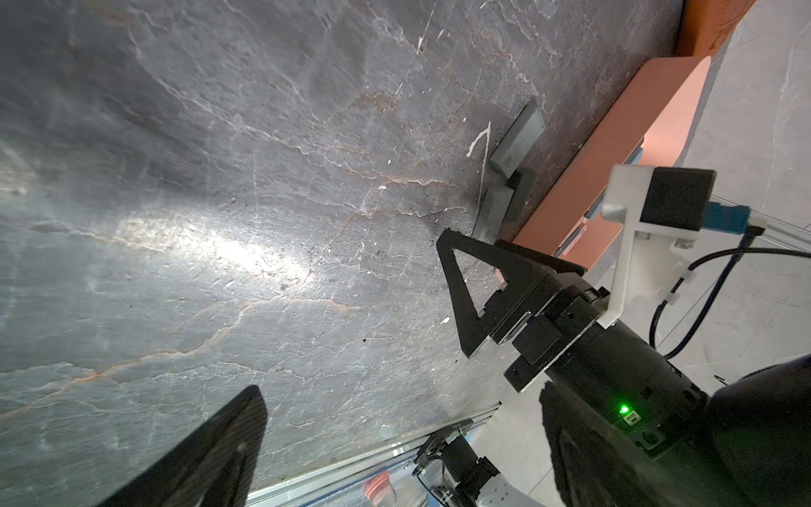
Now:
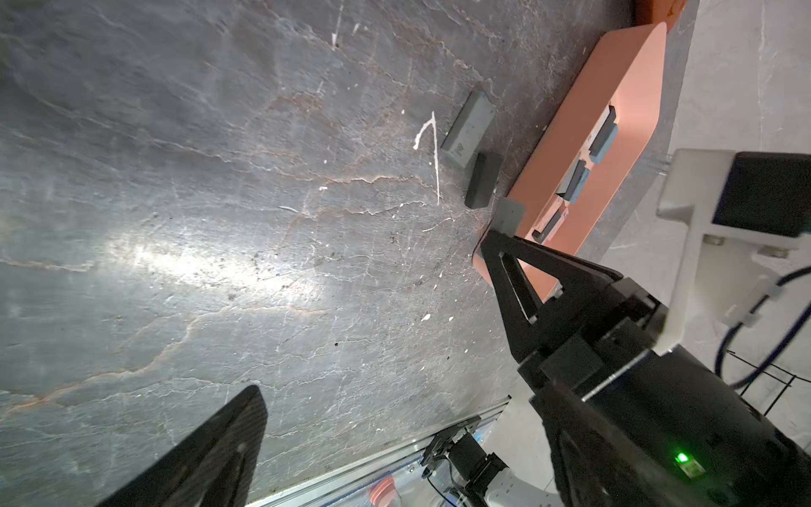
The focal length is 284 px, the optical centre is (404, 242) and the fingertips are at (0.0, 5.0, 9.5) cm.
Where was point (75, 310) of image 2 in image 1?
[145, 289]
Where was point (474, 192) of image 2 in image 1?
[509, 203]
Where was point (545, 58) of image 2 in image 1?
[593, 79]
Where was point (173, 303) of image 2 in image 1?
[231, 289]
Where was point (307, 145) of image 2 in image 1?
[377, 144]
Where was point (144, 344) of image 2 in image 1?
[199, 327]
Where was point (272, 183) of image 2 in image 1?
[340, 178]
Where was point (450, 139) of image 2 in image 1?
[501, 150]
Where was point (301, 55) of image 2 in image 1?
[388, 56]
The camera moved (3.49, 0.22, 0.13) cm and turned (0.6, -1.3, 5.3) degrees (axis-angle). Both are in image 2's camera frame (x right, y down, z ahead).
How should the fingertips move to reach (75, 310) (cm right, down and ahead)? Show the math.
In image 1: (145, 289)
Lens distortion: small
With the camera's turn undone = (145, 289) rotated by (-0.6, 1.3, -5.3) degrees = (161, 314)
Parallax in x = 161 - 75 = 86 px
Pixels from centre = 161 - 404 = -243 px
Depth = (focal length * move right - pixels from centre * move ahead) / parallax = (284 * 3.49 - (-243) * 0.13) / 86 = (991.16 - (-31.59)) / 86 = 1022.75 / 86 = 11.9 cm
Right of the camera = (x - centre x) * depth / focal length = (75 - 404) * 11.9 / 284 = -13.8 cm
Down from the camera = (y - centre y) * depth / focal length = (310 - 242) * 11.9 / 284 = 2.8 cm
From the fingertips = (right, down, depth) - fingertips = (-13.8, 2.8, 11.9) - (0.0, 5.0, 9.5) = (-13.8, -2.2, 2.4) cm
Between the fingers? no
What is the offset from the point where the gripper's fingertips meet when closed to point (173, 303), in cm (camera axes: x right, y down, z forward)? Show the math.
In image 1: (231, 289)
Lens distortion: small
With the camera's turn undone = (231, 289) rotated by (-0.6, 1.3, -5.3) degrees = (244, 307)
Parallax in x = 244 - 173 = 71 px
Pixels from centre = 244 - 404 = -160 px
Depth = (focal length * move right - pixels from centre * move ahead) / parallax = (284 * 3.49 - (-160) * 0.13) / 71 = (991.16 - (-20.8)) / 71 = 1011.96 / 71 = 14.3 cm
Right of the camera: about -11.7 cm
Down from the camera: about 2.9 cm
From the fingertips = (right, down, depth) - fingertips = (-11.7, 2.9, 14.3) - (0.0, 5.0, 9.5) = (-11.7, -2.1, 4.8) cm
Between the fingers? no
